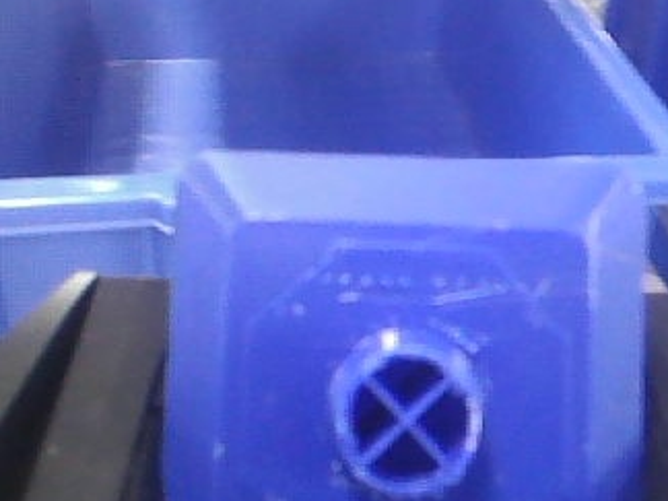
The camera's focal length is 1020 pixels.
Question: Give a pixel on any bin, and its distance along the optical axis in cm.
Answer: (x=271, y=36), 80.0cm

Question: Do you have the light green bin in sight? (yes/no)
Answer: no

